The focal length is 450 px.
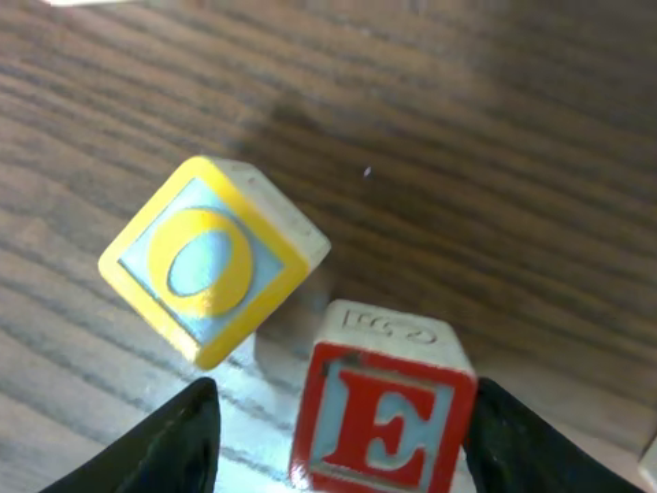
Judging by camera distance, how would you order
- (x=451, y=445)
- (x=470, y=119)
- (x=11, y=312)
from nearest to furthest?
(x=451, y=445) < (x=470, y=119) < (x=11, y=312)

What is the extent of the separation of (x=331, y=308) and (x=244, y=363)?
0.029 meters

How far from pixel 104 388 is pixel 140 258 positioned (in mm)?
58

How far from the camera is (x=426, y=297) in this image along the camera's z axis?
10.6cm

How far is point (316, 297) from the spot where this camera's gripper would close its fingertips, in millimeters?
26

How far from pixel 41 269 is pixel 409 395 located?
0.100 m

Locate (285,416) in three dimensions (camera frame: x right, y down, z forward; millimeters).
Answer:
(-11, 44, 115)

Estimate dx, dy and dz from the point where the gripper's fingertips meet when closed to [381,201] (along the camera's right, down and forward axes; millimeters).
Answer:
(11, -44, 10)

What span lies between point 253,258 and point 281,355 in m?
0.042

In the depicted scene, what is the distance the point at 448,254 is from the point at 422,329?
0.065 ft

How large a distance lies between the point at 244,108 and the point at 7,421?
0.357 ft

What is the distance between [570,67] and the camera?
96mm

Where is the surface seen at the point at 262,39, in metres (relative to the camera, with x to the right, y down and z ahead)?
(-0.015, -0.048, 0.103)

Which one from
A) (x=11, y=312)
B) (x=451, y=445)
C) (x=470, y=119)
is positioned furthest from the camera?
(x=11, y=312)

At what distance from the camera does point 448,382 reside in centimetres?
7.6

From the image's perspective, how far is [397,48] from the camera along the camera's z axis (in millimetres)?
100

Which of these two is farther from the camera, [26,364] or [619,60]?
[26,364]

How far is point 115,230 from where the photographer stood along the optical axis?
114 mm

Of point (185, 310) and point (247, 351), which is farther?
point (247, 351)

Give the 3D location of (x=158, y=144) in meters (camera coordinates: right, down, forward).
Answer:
(-0.042, -0.025, 0.109)

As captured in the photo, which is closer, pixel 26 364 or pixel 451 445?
pixel 451 445

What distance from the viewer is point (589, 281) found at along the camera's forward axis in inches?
3.99

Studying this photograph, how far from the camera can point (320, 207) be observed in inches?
4.20

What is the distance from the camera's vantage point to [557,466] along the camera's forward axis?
6.2 cm

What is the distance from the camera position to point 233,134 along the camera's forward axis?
0.351ft

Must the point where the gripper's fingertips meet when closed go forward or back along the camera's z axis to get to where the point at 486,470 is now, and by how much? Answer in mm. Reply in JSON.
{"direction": "back", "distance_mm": 20}

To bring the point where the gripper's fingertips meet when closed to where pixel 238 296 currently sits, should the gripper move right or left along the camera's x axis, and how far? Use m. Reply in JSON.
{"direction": "left", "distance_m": 0.017}
